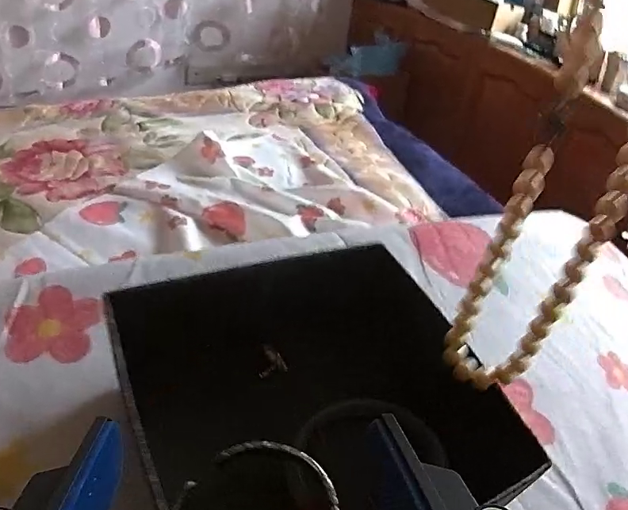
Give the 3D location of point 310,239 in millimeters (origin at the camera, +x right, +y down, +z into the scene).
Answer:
(-2, -10, 320)

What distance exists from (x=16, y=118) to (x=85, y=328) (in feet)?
3.482

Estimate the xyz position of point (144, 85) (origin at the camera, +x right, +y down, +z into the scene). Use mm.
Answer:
(-676, -717, 1850)

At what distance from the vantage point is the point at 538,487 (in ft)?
0.658

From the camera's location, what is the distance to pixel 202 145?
2.999 ft

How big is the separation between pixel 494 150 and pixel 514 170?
0.360ft

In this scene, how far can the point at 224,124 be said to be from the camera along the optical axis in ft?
3.628

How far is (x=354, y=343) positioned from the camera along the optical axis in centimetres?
23.8

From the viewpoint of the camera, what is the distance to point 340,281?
0.224 metres

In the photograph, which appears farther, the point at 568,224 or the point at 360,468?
the point at 568,224

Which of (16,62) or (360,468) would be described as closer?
(360,468)

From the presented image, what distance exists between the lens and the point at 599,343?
29.4 cm

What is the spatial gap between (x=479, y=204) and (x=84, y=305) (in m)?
0.908

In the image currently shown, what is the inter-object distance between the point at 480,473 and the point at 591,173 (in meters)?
1.350

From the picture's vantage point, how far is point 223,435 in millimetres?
195

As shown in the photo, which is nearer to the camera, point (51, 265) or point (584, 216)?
point (51, 265)

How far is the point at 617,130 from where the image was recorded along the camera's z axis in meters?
1.146

